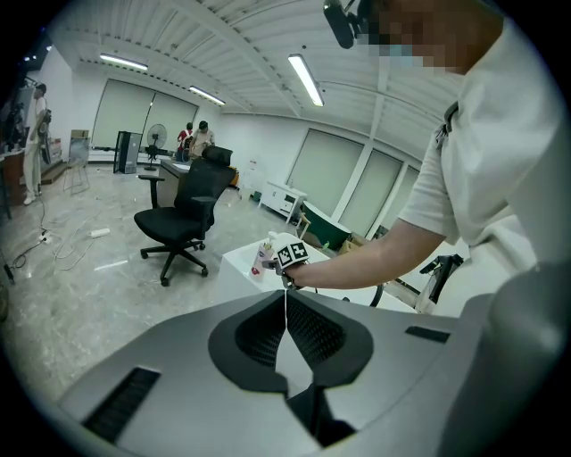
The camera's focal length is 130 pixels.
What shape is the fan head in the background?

Round

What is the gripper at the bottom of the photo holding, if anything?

The gripper doesn't appear to be holding anything between its black fingers.

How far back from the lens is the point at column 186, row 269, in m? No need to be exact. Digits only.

1.1

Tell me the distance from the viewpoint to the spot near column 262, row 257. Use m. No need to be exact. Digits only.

0.5

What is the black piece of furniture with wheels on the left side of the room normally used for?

It is normally used for sitting on, such as at a desk.

